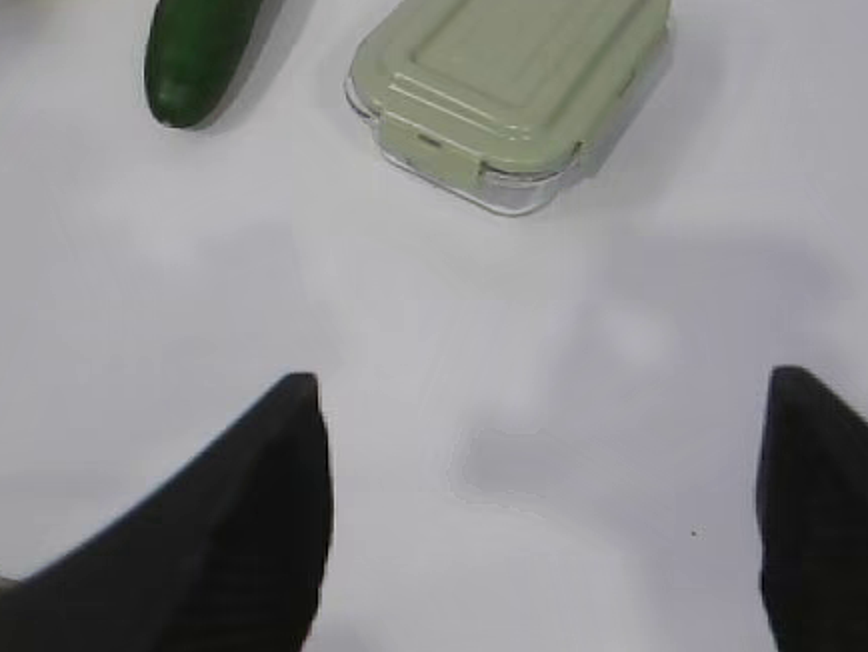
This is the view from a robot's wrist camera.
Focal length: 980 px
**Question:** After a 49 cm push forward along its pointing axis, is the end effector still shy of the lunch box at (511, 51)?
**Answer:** No

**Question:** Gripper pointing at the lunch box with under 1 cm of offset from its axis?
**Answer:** No

